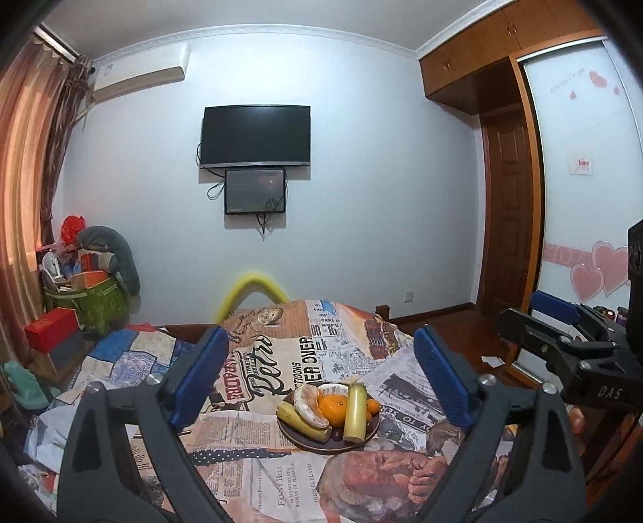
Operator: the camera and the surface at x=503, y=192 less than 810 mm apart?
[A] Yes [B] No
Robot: B
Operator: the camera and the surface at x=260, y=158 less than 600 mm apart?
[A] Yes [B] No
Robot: B
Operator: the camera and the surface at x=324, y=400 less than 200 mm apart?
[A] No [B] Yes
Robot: A
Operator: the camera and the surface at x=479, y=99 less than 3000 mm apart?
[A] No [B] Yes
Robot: B
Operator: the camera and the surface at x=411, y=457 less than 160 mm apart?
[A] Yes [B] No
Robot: B
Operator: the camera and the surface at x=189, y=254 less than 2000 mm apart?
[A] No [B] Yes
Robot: B
